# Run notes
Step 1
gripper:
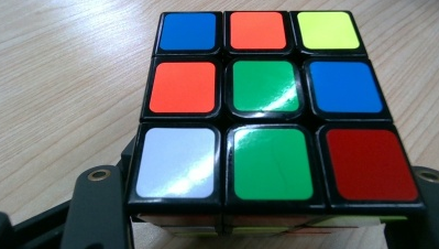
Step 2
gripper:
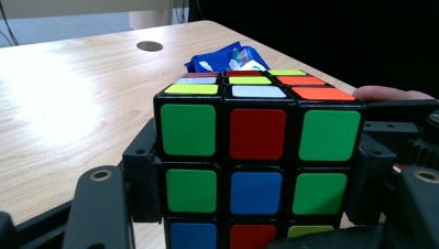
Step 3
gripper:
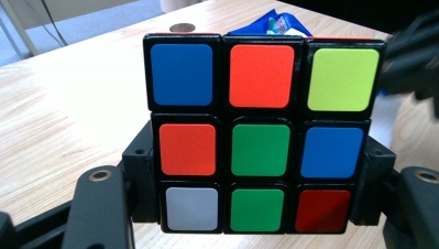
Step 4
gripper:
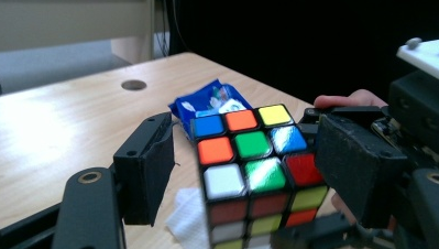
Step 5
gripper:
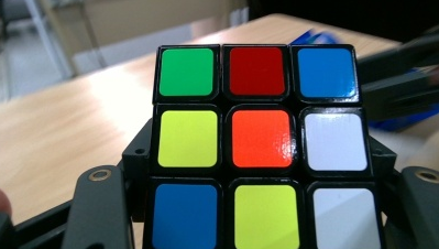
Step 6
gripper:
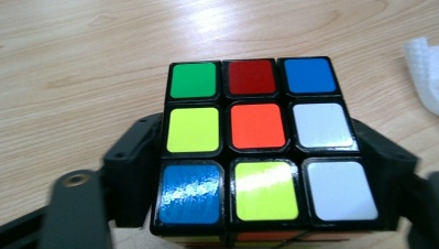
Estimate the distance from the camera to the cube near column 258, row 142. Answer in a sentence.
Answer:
I'd say 0.064 meters.
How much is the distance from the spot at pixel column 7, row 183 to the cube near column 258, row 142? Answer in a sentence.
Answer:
I get 0.137 meters.
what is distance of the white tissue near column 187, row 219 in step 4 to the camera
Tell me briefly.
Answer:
Estimated at 0.253 meters.
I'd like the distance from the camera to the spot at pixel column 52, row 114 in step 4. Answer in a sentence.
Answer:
The camera is 0.367 meters from the spot at pixel column 52, row 114 in step 4.
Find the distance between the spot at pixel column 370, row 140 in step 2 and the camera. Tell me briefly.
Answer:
About 0.080 meters.
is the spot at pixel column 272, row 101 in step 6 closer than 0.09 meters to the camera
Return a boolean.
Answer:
True
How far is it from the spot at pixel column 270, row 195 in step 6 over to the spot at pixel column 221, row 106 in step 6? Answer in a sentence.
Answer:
It comes to 0.031 meters.
